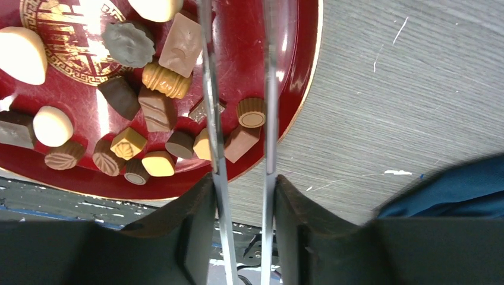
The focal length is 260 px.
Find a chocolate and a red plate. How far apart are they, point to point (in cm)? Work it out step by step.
Chocolate: at (119, 95), depth ≈ 17.3 cm
Red plate: at (67, 21), depth ≈ 16.0 cm
Offset in the image plane ≈ 5.2 cm
Depth offset = 17.3 − 16.0 = 1.3 cm
Total distance = √(offset in the image plane² + depth offset²) = √(5.2² + 1.3²) = 5.4 cm
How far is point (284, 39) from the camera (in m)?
0.167
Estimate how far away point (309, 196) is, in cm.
29.1
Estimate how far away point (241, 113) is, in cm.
19.2
